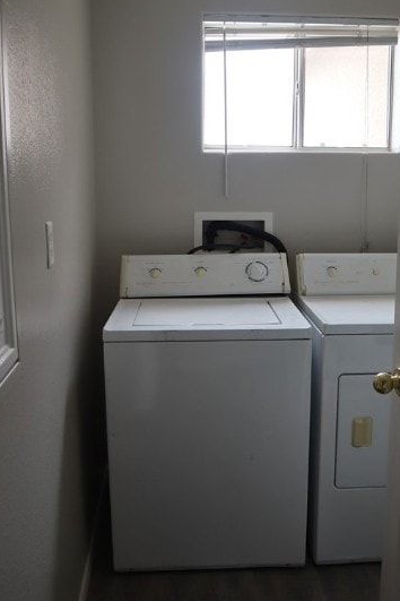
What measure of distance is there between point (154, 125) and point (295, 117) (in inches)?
25.7

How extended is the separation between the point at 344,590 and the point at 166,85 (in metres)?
2.08

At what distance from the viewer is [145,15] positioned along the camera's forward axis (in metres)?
2.40

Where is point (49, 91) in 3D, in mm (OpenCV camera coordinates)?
(-403, -560, 1549)

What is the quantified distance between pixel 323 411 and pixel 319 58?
5.17ft

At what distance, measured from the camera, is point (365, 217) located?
8.55 ft

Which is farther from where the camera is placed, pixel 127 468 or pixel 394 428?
pixel 127 468

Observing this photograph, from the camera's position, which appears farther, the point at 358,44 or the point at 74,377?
the point at 358,44

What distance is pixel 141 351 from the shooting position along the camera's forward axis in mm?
1950

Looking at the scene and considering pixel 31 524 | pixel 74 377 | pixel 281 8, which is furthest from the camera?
pixel 281 8

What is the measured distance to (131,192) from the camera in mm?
2544

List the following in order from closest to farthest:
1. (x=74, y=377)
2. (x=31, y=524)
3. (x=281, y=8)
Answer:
(x=31, y=524), (x=74, y=377), (x=281, y=8)

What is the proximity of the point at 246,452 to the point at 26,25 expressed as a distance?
1.47 m

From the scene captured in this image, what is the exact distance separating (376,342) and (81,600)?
129cm

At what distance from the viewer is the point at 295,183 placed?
257 cm

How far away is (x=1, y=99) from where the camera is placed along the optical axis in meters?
1.06

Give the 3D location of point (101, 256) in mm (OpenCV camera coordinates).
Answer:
(-438, -197, 2589)

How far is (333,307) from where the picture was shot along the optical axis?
2.23m

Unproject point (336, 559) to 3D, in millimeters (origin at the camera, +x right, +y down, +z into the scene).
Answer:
(498, 944, 2118)

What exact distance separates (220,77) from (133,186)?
2.03ft

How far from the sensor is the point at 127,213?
2.56 metres

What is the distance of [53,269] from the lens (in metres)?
1.57
